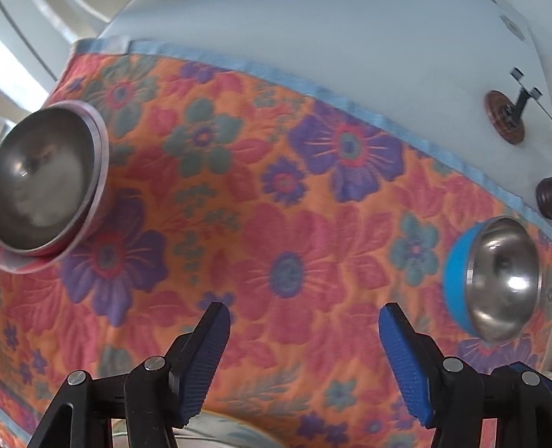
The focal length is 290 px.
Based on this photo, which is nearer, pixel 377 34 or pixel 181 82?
pixel 181 82

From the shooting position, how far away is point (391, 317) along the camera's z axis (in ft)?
0.316

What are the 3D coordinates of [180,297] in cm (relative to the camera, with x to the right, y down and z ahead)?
(-8.0, 6.0, 22.2)

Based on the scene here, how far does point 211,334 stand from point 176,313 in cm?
13.7

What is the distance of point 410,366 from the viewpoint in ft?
0.237

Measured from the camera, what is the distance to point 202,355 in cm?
9.0

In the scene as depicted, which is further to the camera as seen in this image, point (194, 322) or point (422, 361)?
point (194, 322)

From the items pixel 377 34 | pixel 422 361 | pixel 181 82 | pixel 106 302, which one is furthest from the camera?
pixel 377 34

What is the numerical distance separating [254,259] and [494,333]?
0.737ft

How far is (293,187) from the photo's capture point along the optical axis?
24.7 cm

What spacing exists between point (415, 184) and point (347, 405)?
22.5 centimetres

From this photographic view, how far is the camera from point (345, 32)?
0.974 feet

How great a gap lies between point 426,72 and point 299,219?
0.272m

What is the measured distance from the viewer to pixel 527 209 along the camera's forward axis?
27.6 centimetres

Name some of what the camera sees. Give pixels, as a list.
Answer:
- pink bowl (38, 179)

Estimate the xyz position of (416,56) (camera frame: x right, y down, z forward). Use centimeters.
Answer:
(18.4, -23.1, 30.5)

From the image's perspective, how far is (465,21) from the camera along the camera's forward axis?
348 mm

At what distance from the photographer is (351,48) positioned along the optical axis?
0.292m
